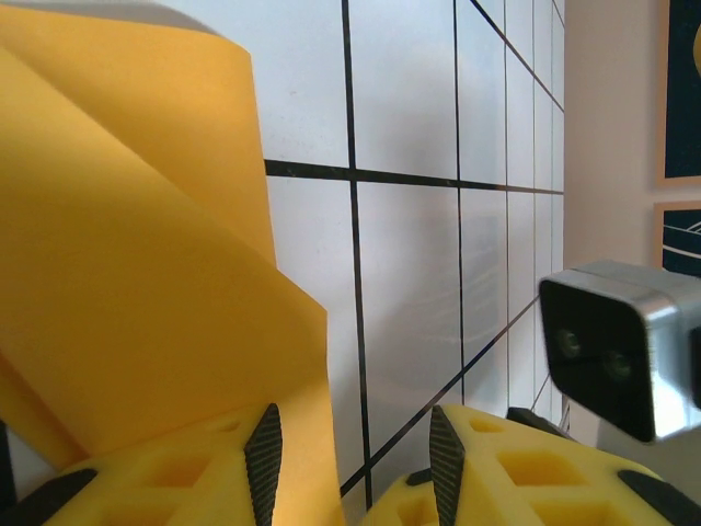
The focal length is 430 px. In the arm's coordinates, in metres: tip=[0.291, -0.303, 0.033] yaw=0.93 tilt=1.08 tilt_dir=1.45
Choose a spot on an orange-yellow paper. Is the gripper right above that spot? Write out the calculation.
Orange-yellow paper: at (151, 318)
Going straight down, the gripper lands at: (284, 407)
Error right in the picture ≈ -0.033 m
Error up in the picture ≈ 0.025 m
Picture right, in the arm's axes = (cos(yaw), sin(yaw)) = (cos(0.93), sin(0.93)) = (0.598, 0.802)
Picture up, in the arm's axes = (-sin(yaw), cos(yaw)) = (-0.802, 0.598)
Move = error right · picture right + error up · picture up = -0.033 · (0.598, 0.802) + 0.025 · (-0.802, 0.598) = (-0.040, -0.012) m
Target = tip + move = (0.291, -0.303) + (-0.040, -0.012) = (0.251, -0.315) m
Distance to move = √((-0.040)² + (-0.012)²) = 0.042 m
Lined up (within 0.02 m)? 0.042 ≥ 0.02, so no
